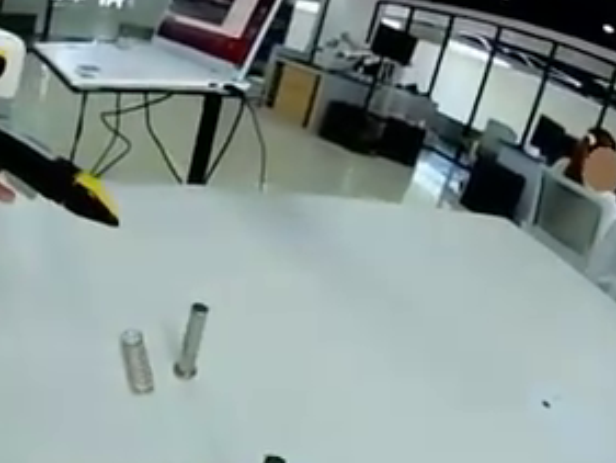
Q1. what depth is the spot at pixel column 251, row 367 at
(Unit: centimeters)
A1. 35.7 cm.

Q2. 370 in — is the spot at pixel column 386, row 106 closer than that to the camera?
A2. Yes.

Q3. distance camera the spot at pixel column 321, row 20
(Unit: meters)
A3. 5.494 m.

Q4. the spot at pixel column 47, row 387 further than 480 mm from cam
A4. No.

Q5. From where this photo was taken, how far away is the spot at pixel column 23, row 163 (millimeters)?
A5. 278 mm.

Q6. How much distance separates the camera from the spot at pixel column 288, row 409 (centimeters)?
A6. 32.6 cm.

